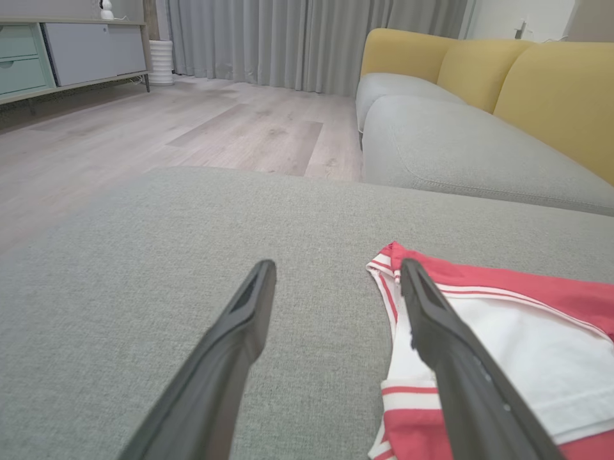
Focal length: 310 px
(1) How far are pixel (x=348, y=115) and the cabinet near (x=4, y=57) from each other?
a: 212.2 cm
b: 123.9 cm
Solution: a: 212.2 cm
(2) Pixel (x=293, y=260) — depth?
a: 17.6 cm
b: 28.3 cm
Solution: b: 28.3 cm
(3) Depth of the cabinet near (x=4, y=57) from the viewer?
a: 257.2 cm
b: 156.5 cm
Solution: b: 156.5 cm
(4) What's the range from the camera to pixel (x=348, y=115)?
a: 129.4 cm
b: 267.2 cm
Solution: b: 267.2 cm
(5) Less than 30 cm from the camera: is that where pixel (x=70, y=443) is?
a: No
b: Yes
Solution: b: Yes
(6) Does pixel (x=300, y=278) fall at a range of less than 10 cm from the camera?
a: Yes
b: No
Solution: b: No
